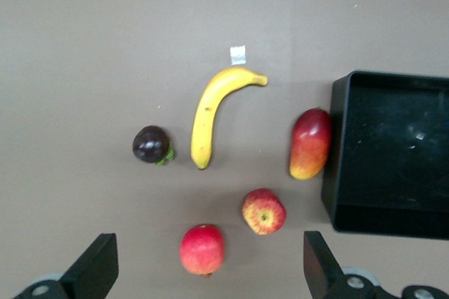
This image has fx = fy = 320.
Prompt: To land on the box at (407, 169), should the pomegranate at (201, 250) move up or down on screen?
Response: Up

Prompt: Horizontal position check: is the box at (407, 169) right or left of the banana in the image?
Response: Right

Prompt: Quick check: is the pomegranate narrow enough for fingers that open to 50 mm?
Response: No

